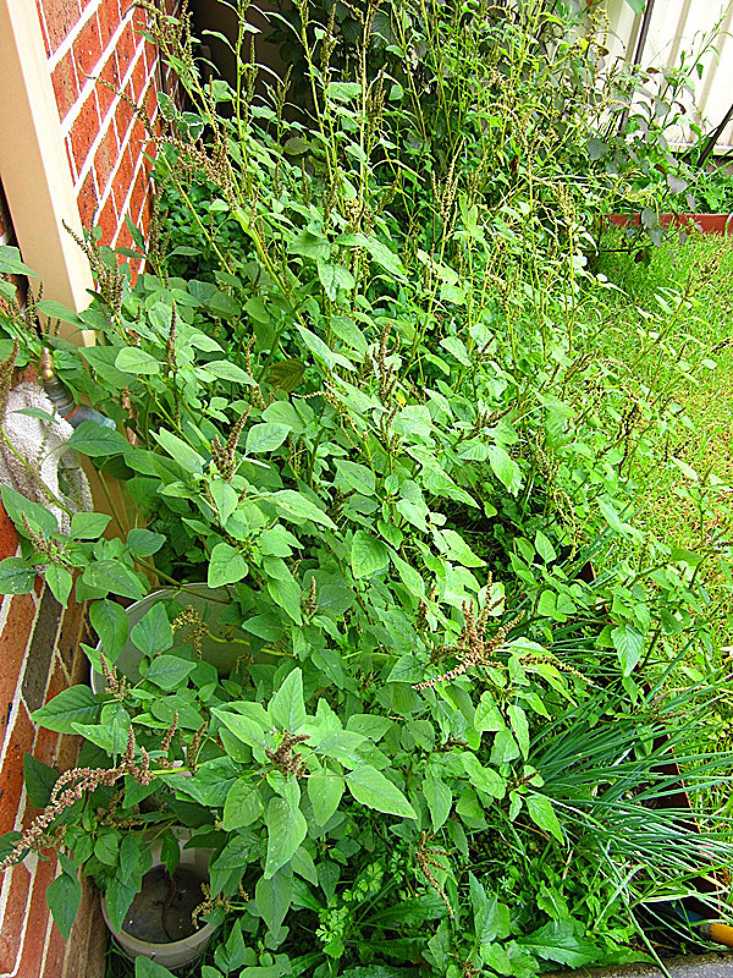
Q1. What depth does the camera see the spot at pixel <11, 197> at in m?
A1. 1.52 metres

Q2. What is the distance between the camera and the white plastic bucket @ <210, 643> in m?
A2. 1.85 metres

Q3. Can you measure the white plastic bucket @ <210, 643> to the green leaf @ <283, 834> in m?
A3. 0.67 metres

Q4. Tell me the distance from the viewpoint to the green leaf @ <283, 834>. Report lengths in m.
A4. 1.22 metres

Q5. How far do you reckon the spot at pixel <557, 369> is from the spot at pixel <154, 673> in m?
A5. 1.09 metres

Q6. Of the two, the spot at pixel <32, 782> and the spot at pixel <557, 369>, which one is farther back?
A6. the spot at pixel <557, 369>

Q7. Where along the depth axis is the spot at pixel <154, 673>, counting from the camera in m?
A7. 1.40 metres

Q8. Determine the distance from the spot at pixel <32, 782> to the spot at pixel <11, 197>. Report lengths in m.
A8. 0.82 metres

